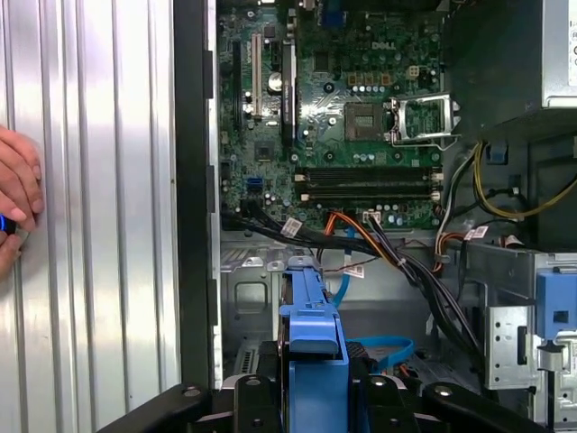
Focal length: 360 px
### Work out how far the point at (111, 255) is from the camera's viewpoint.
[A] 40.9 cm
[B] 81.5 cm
A

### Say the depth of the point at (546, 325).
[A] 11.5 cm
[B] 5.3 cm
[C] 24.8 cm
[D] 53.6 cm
C

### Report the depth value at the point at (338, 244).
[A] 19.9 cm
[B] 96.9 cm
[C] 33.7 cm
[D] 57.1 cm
C

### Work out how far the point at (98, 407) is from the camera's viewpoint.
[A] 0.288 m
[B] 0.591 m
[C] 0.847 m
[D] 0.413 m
D

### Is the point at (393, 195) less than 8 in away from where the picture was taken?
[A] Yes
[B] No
B

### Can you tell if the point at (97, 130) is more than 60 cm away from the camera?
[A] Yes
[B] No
B

